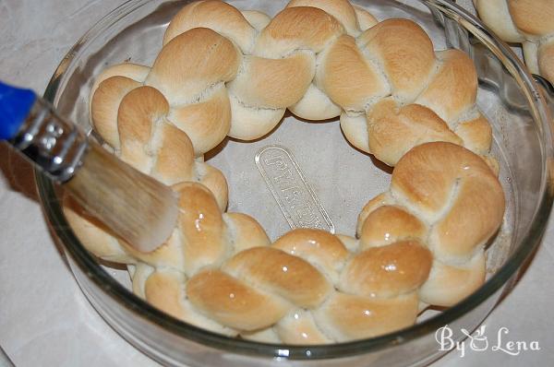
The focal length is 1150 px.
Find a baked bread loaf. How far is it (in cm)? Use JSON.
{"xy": [319, 260], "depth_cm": 56.9}
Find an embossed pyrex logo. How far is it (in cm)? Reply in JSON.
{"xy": [292, 189], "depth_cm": 65.7}
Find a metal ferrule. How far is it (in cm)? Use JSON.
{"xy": [51, 142], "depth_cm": 47.8}
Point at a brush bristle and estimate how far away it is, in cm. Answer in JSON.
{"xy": [125, 199], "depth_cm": 53.3}
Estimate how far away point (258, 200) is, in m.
0.653
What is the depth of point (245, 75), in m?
0.633
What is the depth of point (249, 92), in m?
0.633
